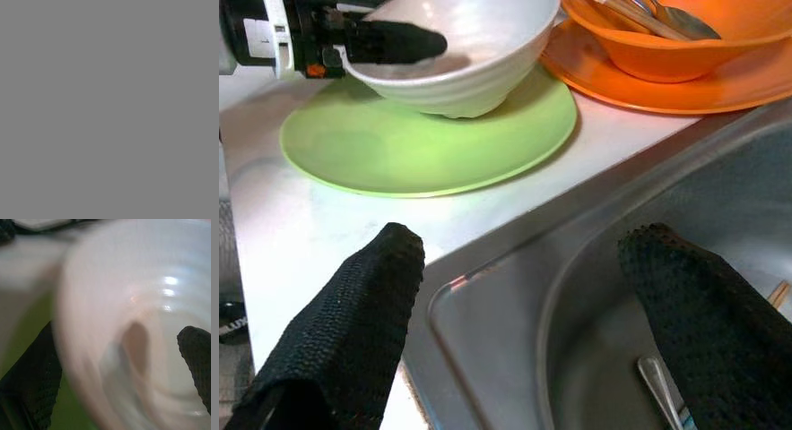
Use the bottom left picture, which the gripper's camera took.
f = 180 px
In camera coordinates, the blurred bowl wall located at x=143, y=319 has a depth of 0.128 metres.
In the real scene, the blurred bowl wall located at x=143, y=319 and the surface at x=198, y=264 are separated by 0.060 metres, point to point.
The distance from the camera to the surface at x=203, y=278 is 0.133 metres.
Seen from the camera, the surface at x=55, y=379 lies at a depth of 0.073 metres.
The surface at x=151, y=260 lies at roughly 0.129 metres from the camera.
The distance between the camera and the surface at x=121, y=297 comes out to 0.124 metres.
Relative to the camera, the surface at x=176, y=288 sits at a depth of 0.133 metres.
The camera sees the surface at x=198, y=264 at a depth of 0.132 metres.
